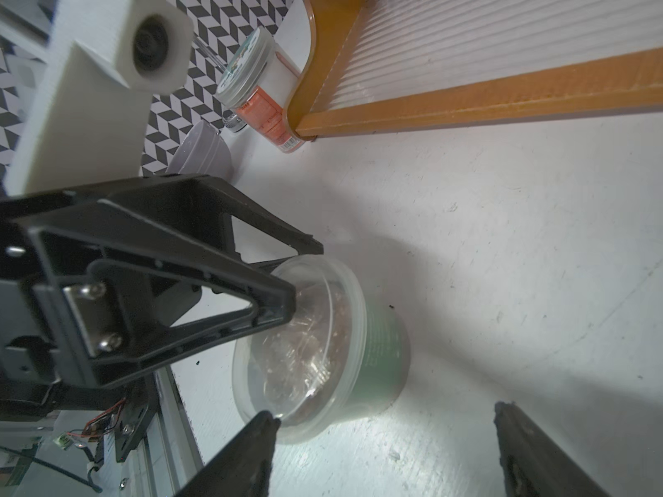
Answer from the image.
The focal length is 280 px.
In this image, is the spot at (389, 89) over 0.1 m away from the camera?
Yes.
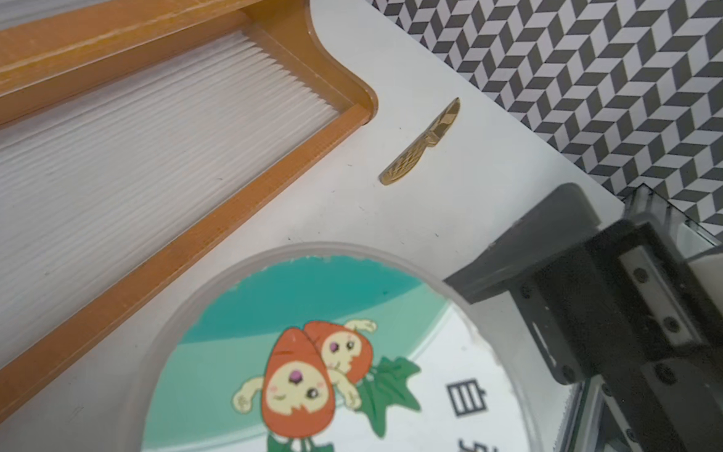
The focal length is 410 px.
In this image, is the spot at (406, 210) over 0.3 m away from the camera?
Yes.
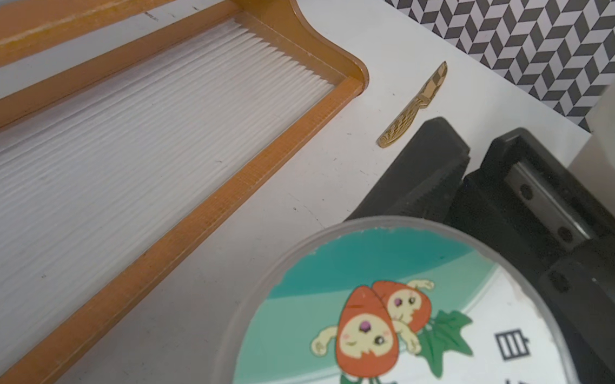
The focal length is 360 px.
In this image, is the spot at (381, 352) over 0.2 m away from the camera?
No.
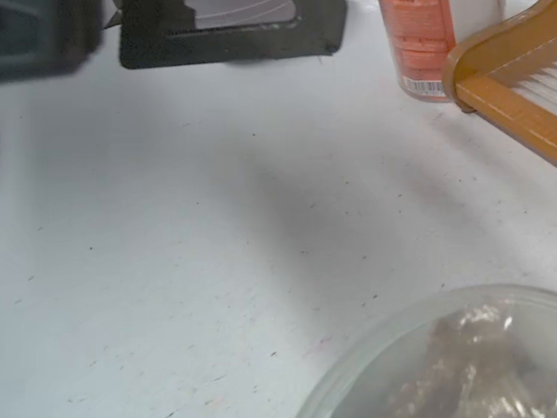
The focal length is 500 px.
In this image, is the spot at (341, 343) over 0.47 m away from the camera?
No.
